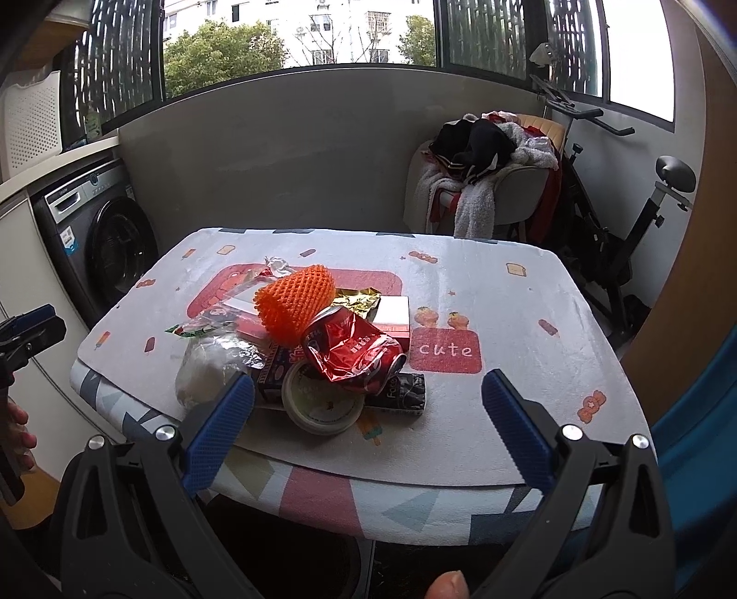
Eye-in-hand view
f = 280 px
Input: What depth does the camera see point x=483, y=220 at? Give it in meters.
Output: 0.899m.
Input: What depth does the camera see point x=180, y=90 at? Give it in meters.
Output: 0.852m.
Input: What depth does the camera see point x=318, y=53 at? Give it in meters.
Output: 0.980m.
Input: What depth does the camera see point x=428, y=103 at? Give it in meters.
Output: 1.115m.
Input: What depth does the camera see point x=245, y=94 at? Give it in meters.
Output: 0.883m.
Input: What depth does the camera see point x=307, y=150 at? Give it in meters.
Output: 1.136m.
